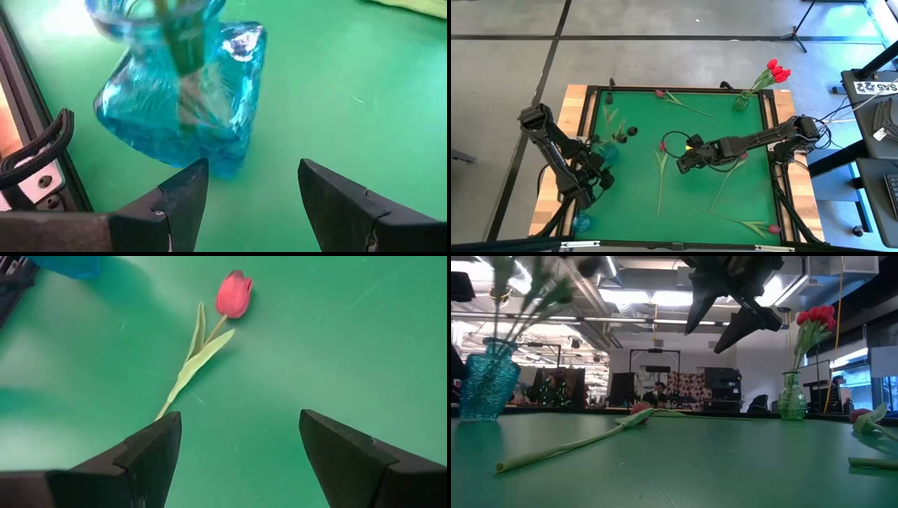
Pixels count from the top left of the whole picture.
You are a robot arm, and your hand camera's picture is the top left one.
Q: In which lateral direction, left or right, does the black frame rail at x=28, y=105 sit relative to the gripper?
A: left
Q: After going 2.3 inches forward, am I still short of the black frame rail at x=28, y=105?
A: yes
